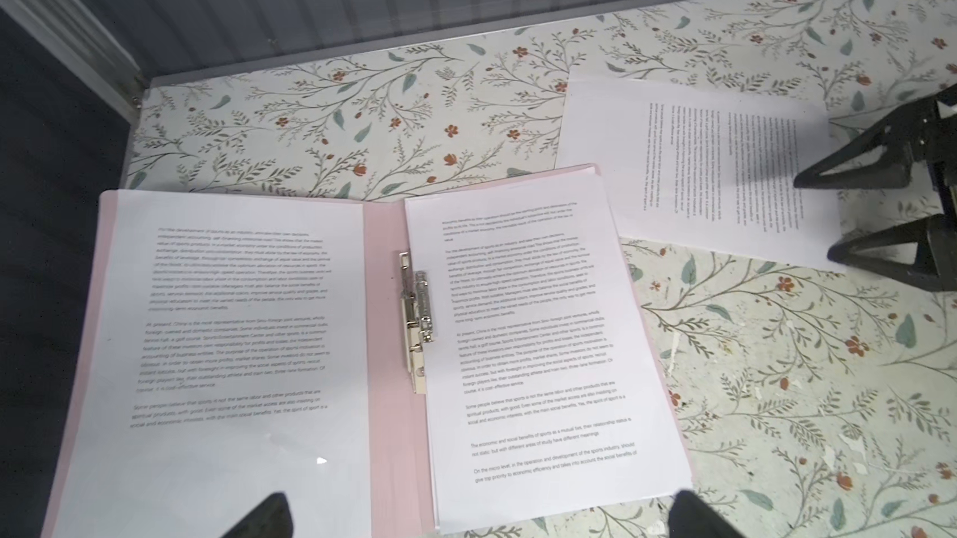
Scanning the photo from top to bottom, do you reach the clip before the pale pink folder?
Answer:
yes
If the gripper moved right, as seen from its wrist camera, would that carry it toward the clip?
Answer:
no
